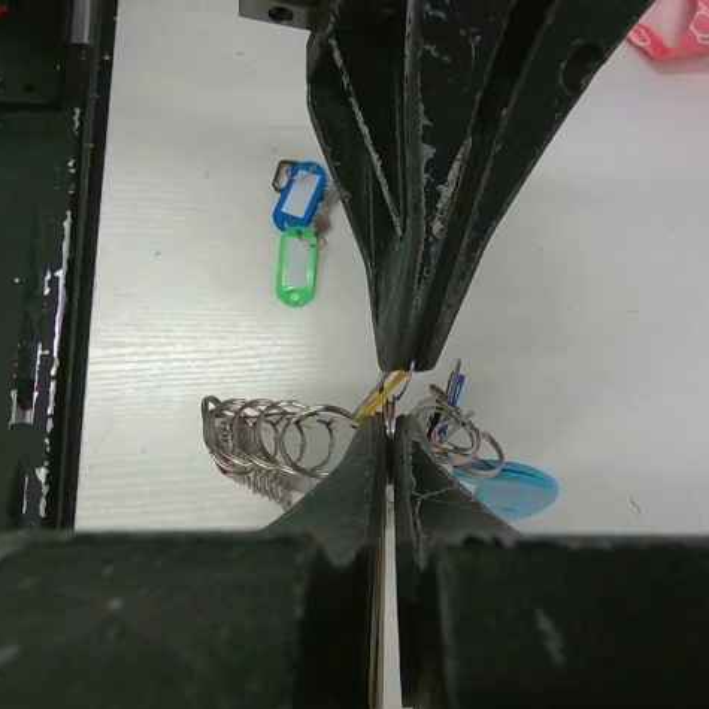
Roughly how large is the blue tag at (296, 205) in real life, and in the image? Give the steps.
Real size: about 4.5 cm
Opposite edges: (286, 229), (316, 164)
Size in the image = sqrt((316 - 286)^2 + (229 - 164)^2) = 72 px
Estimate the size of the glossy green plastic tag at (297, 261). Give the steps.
Real size: about 4.8 cm
Opposite edges: (294, 306), (300, 228)
Size in the image = sqrt((300 - 294)^2 + (306 - 228)^2) = 78 px
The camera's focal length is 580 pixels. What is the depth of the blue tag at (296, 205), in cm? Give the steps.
Depth = focal length * real size / size in the image = 580 * 4.5 / 72 = 36.2 cm
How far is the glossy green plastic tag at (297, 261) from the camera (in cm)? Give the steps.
Depth = focal length * real size / size in the image = 580 * 4.8 / 78 = 35.7 cm
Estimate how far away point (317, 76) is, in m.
0.145
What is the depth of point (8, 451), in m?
0.291
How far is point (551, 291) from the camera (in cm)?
36.8
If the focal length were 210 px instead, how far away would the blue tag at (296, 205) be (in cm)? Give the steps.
Depth = focal length * real size / size in the image = 210 * 4.5 / 72 = 13.1 cm
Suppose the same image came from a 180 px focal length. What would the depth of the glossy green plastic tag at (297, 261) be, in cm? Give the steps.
Depth = focal length * real size / size in the image = 180 * 4.8 / 78 = 11.1 cm
